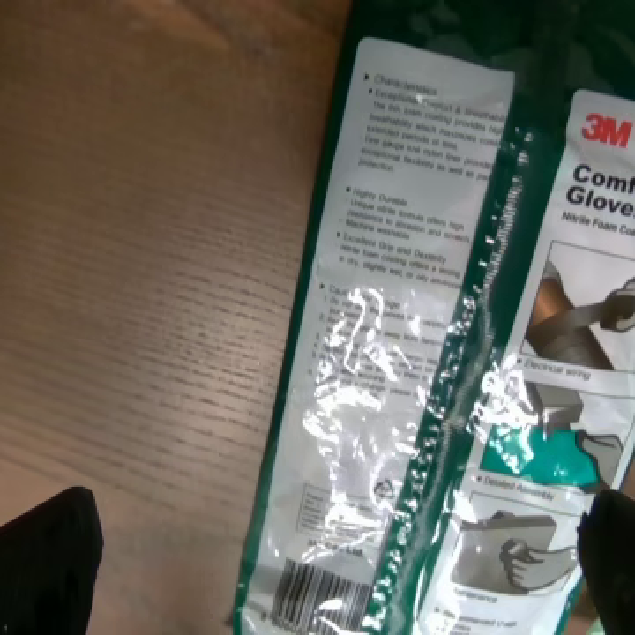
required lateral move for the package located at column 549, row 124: Right
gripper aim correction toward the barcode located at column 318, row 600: Left: 0.01m, then down: 0.13m
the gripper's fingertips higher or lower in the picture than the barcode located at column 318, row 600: Higher
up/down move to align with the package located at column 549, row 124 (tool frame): Up: 0.05m
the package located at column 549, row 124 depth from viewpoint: 0.18m
